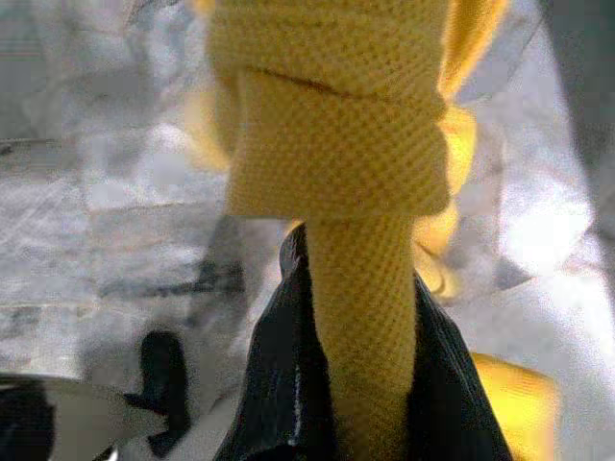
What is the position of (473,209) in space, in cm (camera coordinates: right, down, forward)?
(28.9, -2.9, 67.8)

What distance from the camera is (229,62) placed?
0.061 m

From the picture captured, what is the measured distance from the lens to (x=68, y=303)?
0.694 m

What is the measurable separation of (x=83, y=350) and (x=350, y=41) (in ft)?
2.552

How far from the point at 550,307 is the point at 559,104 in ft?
1.168

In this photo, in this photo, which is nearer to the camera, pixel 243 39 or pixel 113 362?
pixel 243 39

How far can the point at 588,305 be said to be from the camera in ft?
2.127

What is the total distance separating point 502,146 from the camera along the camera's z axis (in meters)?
0.688

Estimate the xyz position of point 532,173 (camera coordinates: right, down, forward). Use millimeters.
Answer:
(395, -93, 679)

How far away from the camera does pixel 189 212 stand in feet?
2.298

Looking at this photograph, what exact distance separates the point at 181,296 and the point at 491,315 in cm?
53.2

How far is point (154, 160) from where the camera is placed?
2.361 feet

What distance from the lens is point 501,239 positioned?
670 mm

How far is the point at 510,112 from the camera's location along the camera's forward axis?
692mm

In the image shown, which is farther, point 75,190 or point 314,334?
point 75,190

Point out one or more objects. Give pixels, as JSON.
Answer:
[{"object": "yellow mesh garment", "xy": [337, 125]}]

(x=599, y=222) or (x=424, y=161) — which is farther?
(x=599, y=222)

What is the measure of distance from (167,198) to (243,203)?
0.690 m
